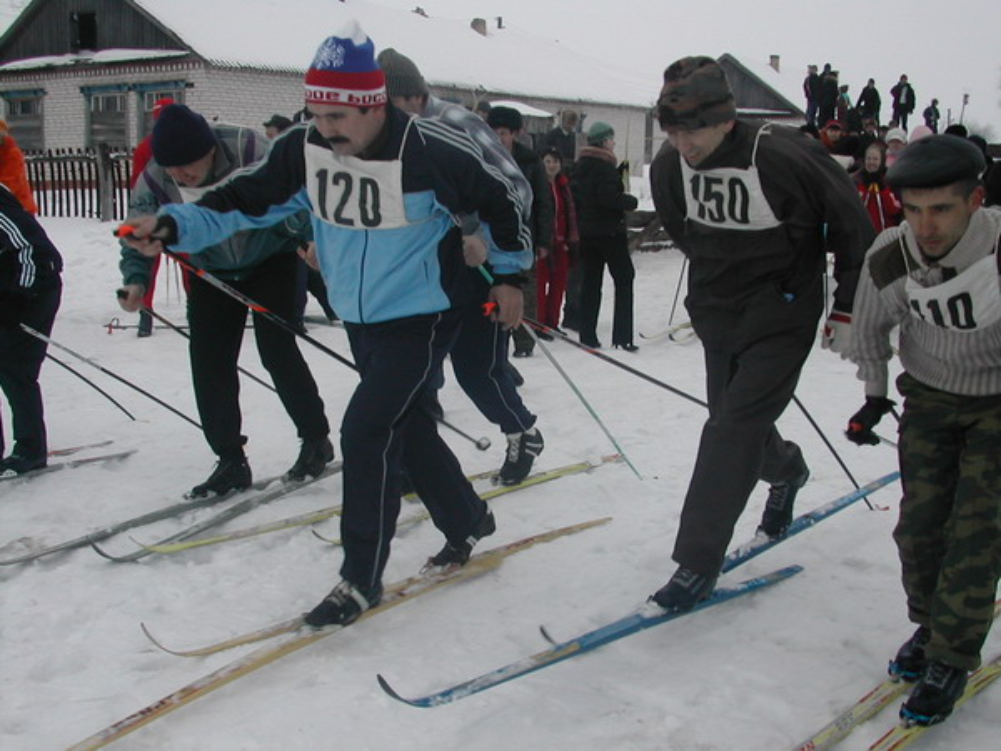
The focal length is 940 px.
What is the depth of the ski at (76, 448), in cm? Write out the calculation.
Edge pixels: (47, 454), (112, 444)
Physical size ≈ 36.4 cm
Size in pixels = sqrt((112 - 47)^2 + (454 - 444)^2) = 66 px
Depth = focal length * physical size / size in pixels = 940 * 36.4 / 66 = 518.4 cm
